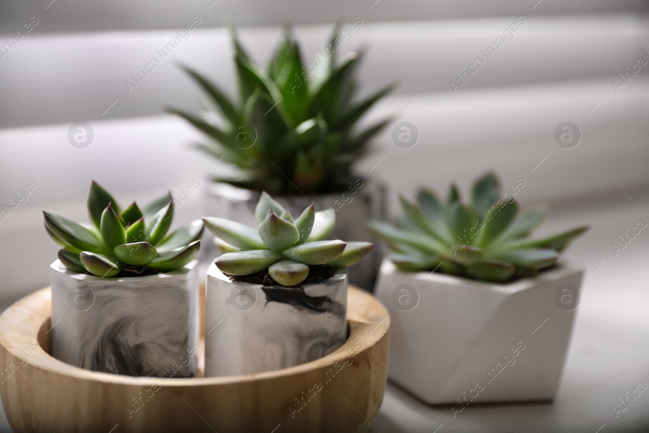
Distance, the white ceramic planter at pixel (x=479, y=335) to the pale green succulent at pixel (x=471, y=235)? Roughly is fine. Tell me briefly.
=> Roughly 5 centimeters.
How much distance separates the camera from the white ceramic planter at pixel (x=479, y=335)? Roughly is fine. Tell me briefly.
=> 41 centimeters or so.
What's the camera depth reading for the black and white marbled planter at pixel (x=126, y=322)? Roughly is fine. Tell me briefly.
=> Maybe 37 centimeters.
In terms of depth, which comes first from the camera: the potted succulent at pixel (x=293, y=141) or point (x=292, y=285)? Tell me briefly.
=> It looks like point (x=292, y=285) is nearer.
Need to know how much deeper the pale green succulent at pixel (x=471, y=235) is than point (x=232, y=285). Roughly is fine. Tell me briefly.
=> Looks like 6 centimeters.
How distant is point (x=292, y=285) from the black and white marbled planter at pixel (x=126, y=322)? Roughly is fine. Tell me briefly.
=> Estimated: 7 centimeters.
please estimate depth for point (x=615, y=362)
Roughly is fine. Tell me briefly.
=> 47 centimeters.
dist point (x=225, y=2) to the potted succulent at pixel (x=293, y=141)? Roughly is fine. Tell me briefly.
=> 13 centimeters or so.
